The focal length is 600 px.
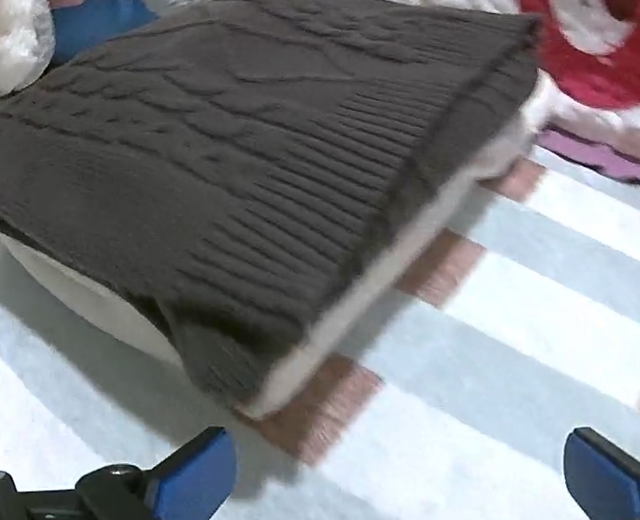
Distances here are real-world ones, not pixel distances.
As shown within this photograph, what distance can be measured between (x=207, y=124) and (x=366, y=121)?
0.255 ft

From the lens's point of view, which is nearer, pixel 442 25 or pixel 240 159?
pixel 240 159

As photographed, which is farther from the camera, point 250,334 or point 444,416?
point 444,416

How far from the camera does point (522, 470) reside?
0.283 metres

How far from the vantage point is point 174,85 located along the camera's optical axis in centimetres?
30.1

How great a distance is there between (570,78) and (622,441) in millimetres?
307

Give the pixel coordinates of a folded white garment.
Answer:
(308, 356)

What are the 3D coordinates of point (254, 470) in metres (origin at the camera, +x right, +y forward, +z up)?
(-0.034, 0.281, -0.103)

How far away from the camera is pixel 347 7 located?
1.355ft

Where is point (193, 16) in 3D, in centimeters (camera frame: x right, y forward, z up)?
(-9.0, 38.3, 16.8)

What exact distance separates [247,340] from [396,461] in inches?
4.82

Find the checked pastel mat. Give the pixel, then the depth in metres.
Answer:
(547, 316), 0.370 metres

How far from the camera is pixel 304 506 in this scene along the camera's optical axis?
26.6cm

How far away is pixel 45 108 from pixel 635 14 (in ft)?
1.386

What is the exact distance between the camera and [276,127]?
0.913 ft

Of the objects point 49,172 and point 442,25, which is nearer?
point 49,172

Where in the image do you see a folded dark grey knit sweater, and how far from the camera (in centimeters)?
(244, 148), 26.6 centimeters

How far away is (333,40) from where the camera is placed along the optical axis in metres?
0.364

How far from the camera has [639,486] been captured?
3.73 inches

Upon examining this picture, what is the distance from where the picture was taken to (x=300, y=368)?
292mm
